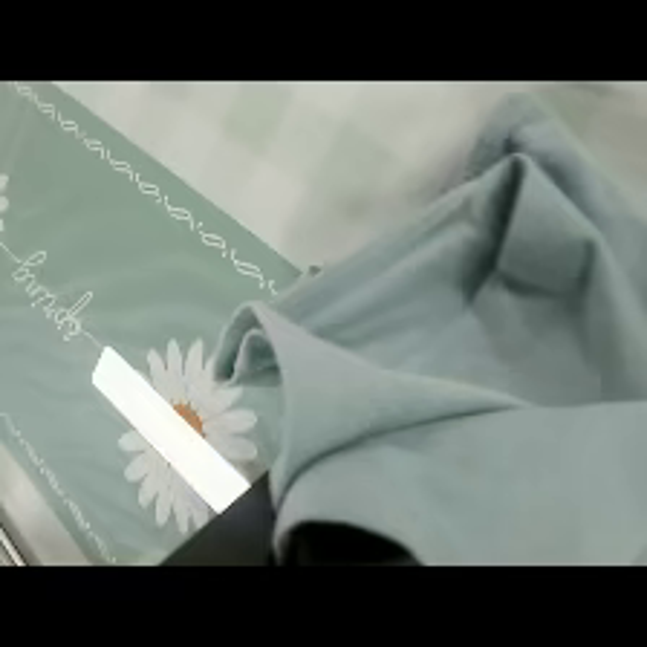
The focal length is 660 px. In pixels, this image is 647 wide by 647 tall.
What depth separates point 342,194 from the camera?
0.352 metres

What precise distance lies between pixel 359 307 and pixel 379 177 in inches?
2.91

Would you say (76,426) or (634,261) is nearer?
(634,261)

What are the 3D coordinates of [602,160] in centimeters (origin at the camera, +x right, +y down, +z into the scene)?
(13.4, -8.3, 27.7)

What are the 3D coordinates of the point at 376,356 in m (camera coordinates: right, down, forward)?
(0.046, -0.001, 0.320)

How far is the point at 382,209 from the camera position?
33.8 cm

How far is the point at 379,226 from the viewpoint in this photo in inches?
13.34

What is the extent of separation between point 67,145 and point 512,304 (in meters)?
0.357

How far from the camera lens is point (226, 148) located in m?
0.402

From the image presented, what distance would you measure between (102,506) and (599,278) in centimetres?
36.2

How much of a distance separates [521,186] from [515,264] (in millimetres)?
34

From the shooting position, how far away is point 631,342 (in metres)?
0.272

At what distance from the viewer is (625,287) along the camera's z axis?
0.274 meters

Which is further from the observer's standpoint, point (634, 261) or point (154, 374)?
point (154, 374)

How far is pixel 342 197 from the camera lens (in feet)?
1.156

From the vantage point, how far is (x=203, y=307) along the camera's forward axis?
41.7 centimetres

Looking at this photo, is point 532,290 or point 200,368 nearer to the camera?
point 532,290

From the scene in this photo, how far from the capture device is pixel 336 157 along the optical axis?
0.355m

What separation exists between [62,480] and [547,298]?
378 mm

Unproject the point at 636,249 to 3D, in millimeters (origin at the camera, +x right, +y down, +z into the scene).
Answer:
(146, -45, 273)

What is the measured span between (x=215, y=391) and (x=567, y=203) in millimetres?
225
